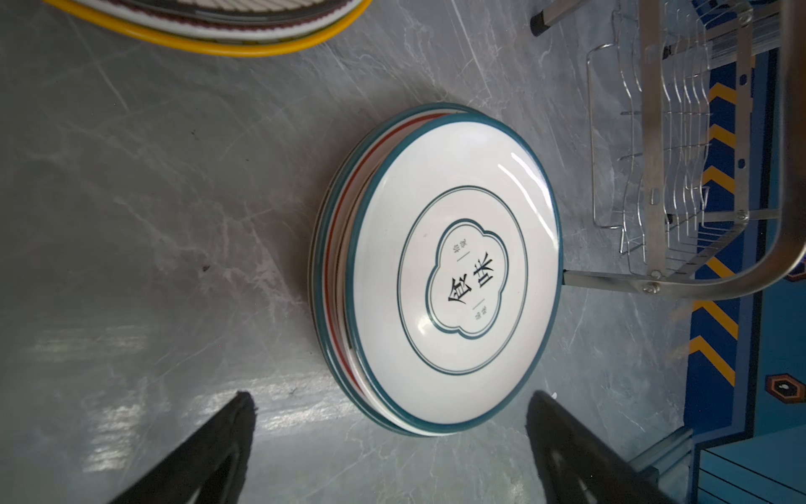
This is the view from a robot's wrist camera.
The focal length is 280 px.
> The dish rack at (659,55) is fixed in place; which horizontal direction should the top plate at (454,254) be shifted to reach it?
right
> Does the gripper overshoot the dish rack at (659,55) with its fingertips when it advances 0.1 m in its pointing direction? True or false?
false
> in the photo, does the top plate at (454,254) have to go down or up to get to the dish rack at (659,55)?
up
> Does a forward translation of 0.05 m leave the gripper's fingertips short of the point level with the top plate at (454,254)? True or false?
true
